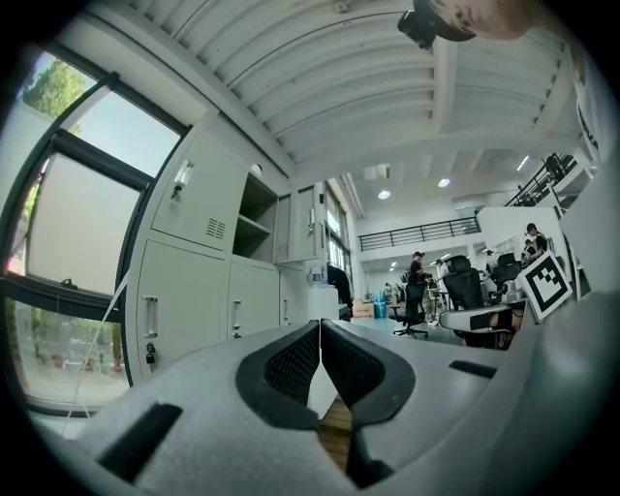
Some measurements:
**Question:** Can you see whether the point at (413,307) or the open door at pixel (304,224) is farther from the camera?
**Answer:** point at (413,307)

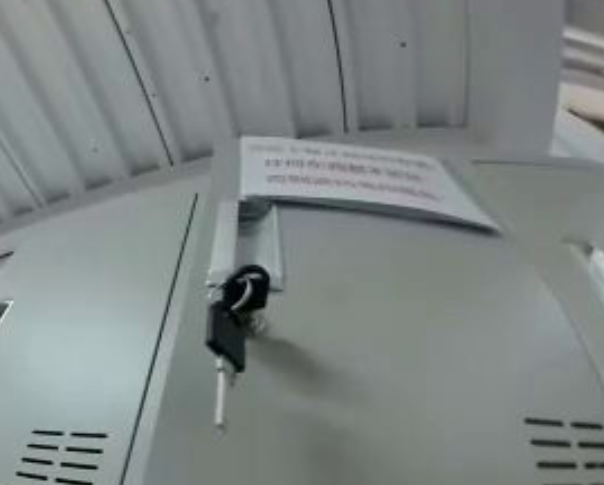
**Question:** Can you see whether the point at (1,423) or the point at (221,124) is farther from the camera?
**Answer:** point at (221,124)

